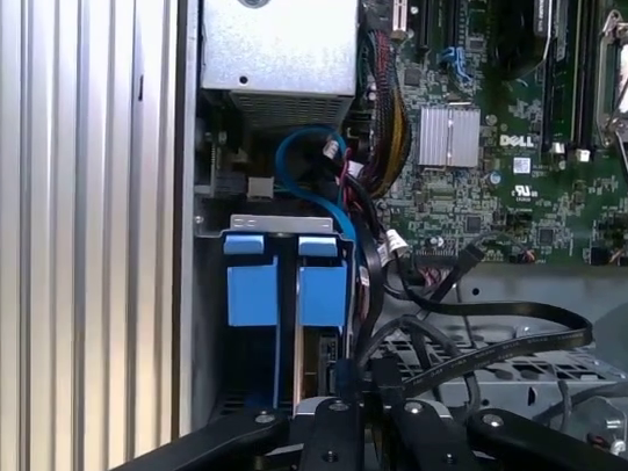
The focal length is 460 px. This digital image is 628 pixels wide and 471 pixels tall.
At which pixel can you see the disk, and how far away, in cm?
[301,360], 20.9 cm

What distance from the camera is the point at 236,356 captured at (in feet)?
1.086

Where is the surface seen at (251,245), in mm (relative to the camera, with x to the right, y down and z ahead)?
(-26, 4, 193)

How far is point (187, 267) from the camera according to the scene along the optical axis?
0.185 m

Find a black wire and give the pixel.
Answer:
[502,345]

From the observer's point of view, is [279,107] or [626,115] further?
[626,115]

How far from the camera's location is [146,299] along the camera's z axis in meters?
0.353

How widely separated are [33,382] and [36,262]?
9.1cm

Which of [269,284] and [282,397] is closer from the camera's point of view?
[269,284]

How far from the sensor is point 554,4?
0.259m

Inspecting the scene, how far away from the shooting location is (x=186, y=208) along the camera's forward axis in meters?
0.184

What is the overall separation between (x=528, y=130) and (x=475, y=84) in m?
0.054

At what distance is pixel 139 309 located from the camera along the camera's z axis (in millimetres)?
353

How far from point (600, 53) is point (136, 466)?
0.393 meters

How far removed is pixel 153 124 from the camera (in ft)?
1.141

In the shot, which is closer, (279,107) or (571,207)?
(279,107)

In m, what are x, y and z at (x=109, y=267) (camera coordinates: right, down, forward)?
(-0.154, 0.024, 0.350)

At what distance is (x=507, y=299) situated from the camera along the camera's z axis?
36.0 cm

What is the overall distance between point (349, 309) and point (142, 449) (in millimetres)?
250

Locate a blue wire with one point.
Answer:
[282,162]
